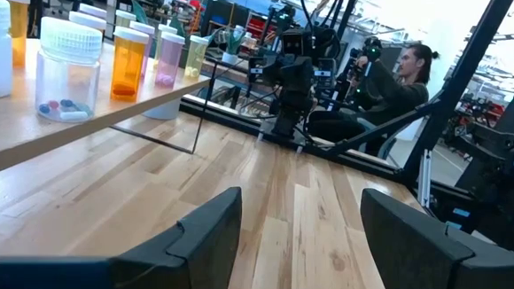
gripper-frame up/down to the white cap at pixel (124, 33): 68 millimetres up
the pink bottle at pixel (171, 40) relative to gripper: 144 millimetres to the left, 65 millimetres up and 275 millimetres forward
side offset from the fingertips to the white cap at pixel (124, 33): 142 millimetres to the left
gripper approach distance the white cap at pixel (124, 33): 161 millimetres
